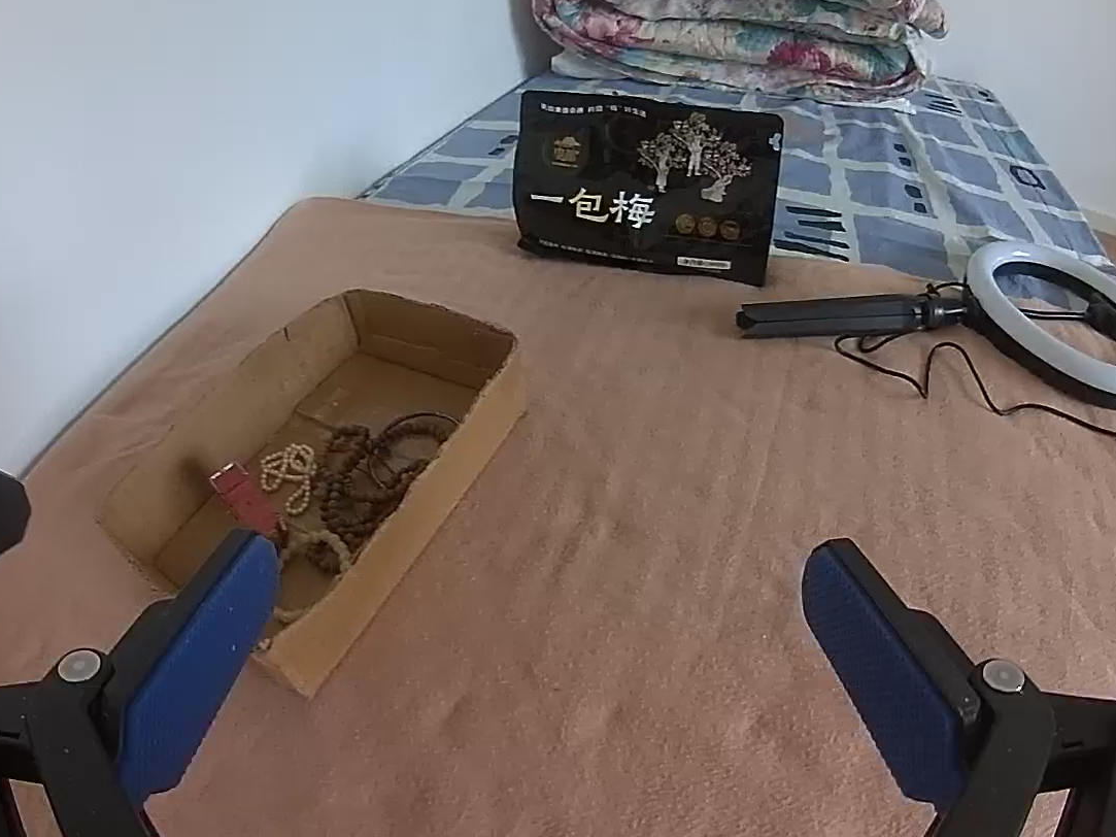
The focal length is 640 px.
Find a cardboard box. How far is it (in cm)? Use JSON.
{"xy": [366, 356], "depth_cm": 49.6}
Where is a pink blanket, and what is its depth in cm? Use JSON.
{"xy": [589, 742], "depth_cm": 26.0}
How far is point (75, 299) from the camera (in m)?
0.462
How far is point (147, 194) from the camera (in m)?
0.514
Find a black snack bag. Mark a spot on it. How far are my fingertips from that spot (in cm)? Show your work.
Where the fingertips would meet: pixel (539, 523), depth ≈ 12.9 cm
Black snack bag: pixel (618, 179), depth ≈ 53.8 cm
Ahead = object depth - fingertip depth = 53.8 - 12.9 = 40.9 cm
Right of the fingertips ≈ 7.3 cm
Down from the fingertips ≈ -18.4 cm
Distance = √(ahead² + right² + down²) = √(40.9² + 7.3² + (-18.4)²) = 45.4 cm
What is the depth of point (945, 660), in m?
0.068
